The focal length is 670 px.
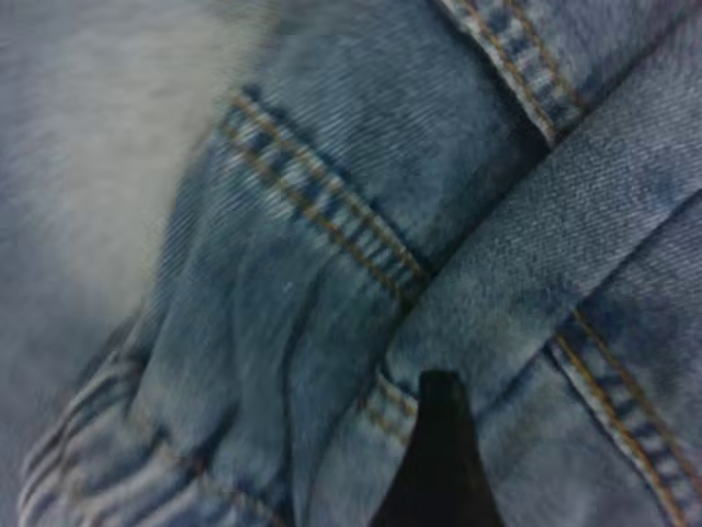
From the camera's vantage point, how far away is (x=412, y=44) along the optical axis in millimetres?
157

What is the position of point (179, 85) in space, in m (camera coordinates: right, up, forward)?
(-0.042, 0.044, 0.161)

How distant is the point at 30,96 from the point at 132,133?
0.02 m

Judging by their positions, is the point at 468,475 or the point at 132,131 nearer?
the point at 468,475

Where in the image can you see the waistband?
(99,467)

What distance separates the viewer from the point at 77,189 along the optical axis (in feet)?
0.55

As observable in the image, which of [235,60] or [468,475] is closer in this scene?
[468,475]

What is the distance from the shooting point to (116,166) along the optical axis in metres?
0.17

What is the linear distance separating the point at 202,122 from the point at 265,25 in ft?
0.09

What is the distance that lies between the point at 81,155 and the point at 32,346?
0.05m

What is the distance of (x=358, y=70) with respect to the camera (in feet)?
0.52

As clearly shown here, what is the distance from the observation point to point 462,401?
0.11 metres

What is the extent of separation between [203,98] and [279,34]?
0.02 metres

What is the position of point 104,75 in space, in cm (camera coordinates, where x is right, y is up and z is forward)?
(-6.0, 4.6, 15.9)

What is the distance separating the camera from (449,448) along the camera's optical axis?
9.7cm

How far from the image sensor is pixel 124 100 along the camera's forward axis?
161 mm

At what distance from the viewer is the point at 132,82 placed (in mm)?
160

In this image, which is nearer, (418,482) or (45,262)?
(418,482)
